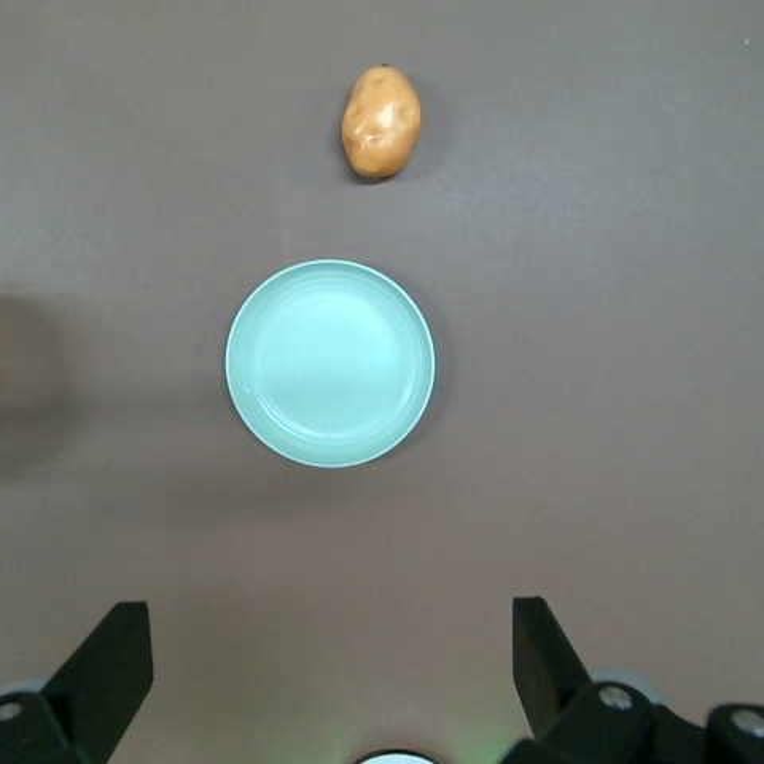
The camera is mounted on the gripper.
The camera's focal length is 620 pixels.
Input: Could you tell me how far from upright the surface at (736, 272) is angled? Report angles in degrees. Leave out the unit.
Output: 90
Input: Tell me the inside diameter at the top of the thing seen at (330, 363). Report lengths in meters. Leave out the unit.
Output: 0.18
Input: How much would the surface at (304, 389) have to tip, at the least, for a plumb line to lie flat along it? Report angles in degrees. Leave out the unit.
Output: 89
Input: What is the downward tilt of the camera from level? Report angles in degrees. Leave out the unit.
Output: 80
